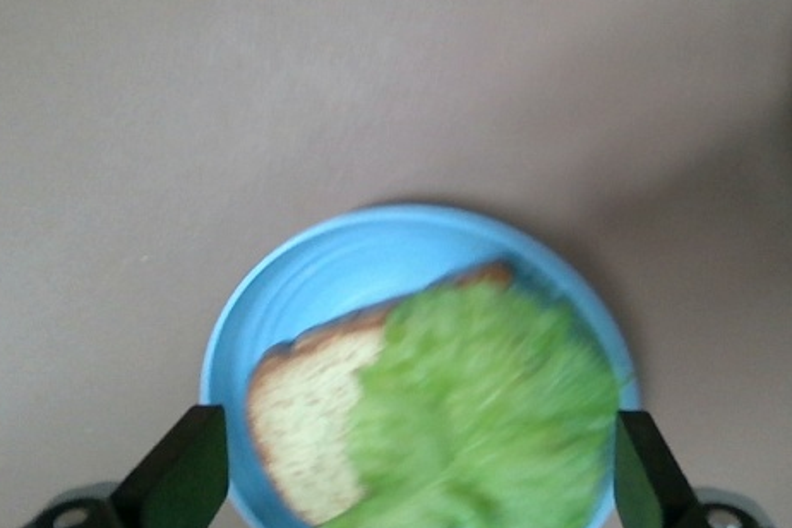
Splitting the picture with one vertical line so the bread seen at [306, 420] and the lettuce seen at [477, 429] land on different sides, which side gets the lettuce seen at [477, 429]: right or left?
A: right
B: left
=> A
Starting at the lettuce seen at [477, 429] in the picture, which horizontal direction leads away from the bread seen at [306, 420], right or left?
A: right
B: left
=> A
